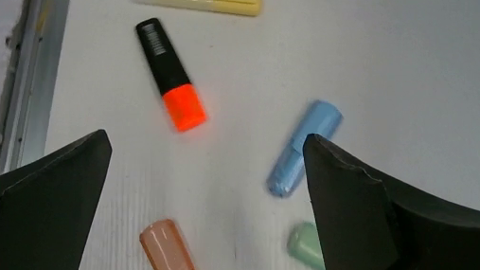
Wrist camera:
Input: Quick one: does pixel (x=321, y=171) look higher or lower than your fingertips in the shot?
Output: lower
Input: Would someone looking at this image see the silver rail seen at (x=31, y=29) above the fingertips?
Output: yes
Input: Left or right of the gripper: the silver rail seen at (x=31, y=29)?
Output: left
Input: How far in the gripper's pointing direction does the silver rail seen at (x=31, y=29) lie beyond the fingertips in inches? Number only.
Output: 7.4
